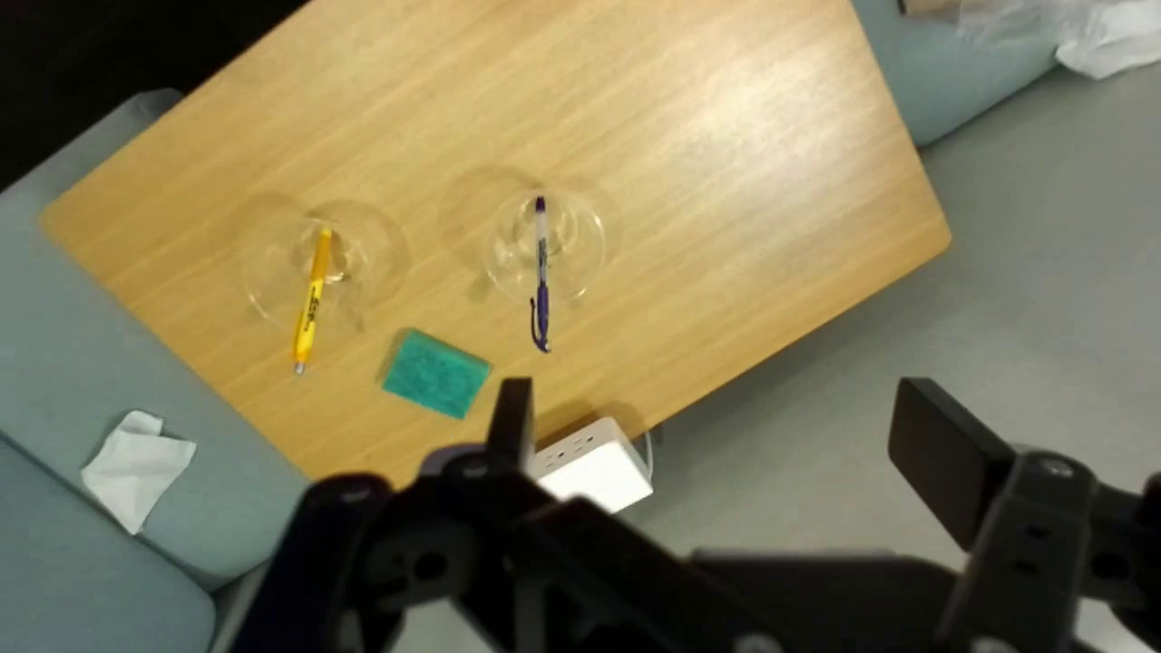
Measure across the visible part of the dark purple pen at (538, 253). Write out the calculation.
Actual size ≈ 13.5 cm
Endpoints: (537, 197), (540, 350)
Size in pixels = sqrt((540 - 537)^2 + (350 - 197)^2) = 153 px
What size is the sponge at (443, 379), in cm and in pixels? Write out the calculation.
Actual size ≈ 8.1 cm
Endpoints: (395, 357), (476, 394)
Size in pixels = sqrt((476 - 395)^2 + (394 - 357)^2) = 89 px
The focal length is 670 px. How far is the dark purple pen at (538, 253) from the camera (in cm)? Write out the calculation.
Distance = focal length * actual size / size in pixels = 670 * 13.5 / 153 = 59.1 cm
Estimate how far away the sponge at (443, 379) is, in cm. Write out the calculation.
Distance = focal length * actual size / size in pixels = 670 * 8.1 / 89 = 61.0 cm
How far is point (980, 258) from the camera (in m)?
0.741
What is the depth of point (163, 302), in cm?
58.2
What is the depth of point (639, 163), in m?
0.573
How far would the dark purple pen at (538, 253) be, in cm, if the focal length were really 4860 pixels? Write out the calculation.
Distance = focal length * actual size / size in pixels = 4860 * 13.5 / 153 = 428.8 cm
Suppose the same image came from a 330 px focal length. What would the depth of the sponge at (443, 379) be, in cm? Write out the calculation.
Distance = focal length * actual size / size in pixels = 330 * 8.1 / 89 = 30.0 cm
